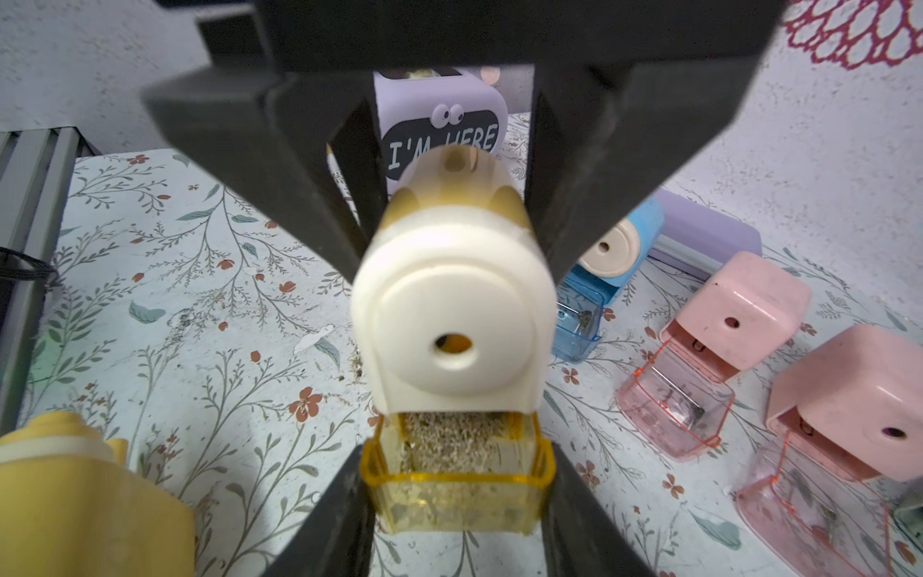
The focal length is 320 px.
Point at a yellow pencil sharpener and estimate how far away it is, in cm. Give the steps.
Pixel: (476, 485)
Endpoints: (360, 471), (554, 474)
Apparent size = √((554 - 360)² + (474 - 471)²) = 194 px
Physical size ≈ 4.9 cm
Distance from the camera = focal length × physical size / apparent size = 320 × 4.9 / 194 = 8.1 cm
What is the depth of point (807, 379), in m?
0.221
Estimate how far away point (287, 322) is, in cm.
23.7
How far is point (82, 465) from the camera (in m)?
0.103
